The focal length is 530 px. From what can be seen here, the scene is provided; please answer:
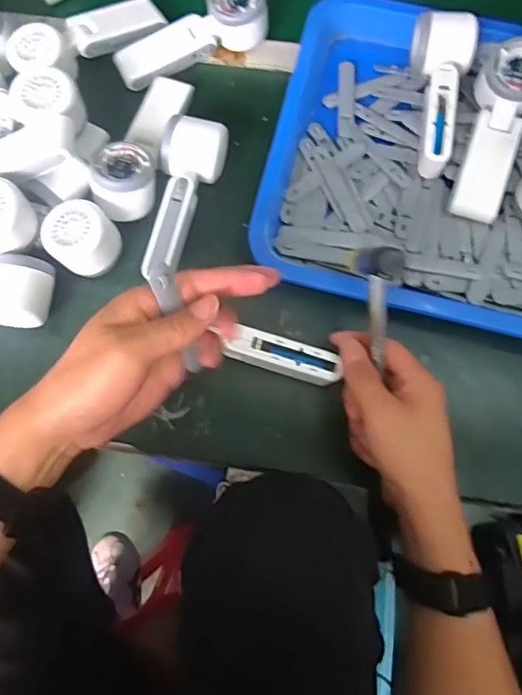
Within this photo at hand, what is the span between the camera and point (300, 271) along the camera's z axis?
484 millimetres

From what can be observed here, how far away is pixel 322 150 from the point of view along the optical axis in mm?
507

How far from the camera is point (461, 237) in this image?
0.503 meters

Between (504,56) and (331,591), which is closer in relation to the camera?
(331,591)

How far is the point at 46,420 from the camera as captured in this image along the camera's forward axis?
30.1 centimetres

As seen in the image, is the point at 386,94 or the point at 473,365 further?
the point at 386,94

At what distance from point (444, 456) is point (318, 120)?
0.344 metres

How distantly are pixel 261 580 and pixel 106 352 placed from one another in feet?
0.717

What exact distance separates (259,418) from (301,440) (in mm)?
41

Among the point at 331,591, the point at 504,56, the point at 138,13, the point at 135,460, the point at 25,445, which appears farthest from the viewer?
the point at 135,460

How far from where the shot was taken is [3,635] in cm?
54.3

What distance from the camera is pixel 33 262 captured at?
1.475 ft

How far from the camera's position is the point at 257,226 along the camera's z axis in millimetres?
473

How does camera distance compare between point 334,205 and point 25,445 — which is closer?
point 25,445

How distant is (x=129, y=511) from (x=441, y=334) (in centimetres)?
93.4

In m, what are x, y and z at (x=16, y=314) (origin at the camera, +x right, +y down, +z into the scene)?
(-0.213, -0.030, 0.446)

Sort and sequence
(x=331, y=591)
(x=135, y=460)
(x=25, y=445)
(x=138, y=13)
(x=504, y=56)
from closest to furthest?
(x=25, y=445), (x=331, y=591), (x=504, y=56), (x=138, y=13), (x=135, y=460)

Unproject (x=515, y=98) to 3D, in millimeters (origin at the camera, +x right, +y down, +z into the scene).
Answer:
(234, -230, 474)

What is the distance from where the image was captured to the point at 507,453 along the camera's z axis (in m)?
0.476

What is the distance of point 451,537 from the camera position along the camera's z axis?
0.395 meters

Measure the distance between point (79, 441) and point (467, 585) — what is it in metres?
0.271

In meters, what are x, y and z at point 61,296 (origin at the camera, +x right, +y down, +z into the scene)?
(-0.185, -0.048, 0.478)

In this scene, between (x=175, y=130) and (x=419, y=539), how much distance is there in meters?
0.384
